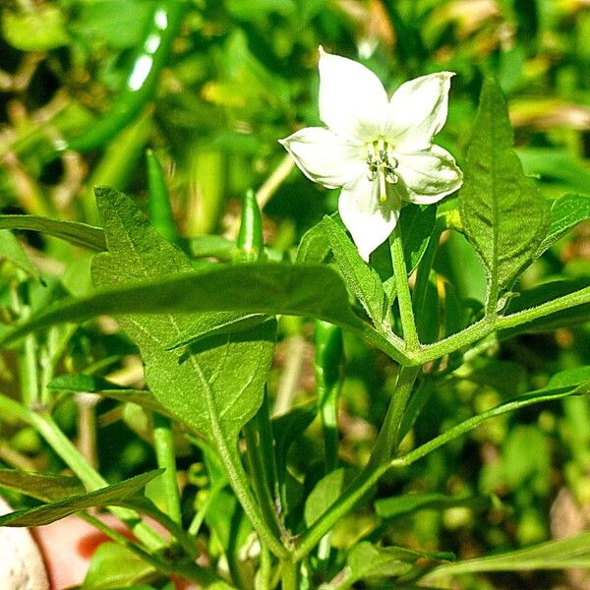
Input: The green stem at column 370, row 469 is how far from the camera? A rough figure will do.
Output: 18cm.
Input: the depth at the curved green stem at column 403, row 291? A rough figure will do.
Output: 16cm.
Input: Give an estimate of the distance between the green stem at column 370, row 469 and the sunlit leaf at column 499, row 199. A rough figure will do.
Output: 5cm.
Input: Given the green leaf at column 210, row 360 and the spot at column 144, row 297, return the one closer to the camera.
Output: The spot at column 144, row 297.
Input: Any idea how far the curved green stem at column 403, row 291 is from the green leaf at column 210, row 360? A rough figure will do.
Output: 3cm.
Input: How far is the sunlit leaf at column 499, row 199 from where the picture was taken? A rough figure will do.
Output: 15cm.
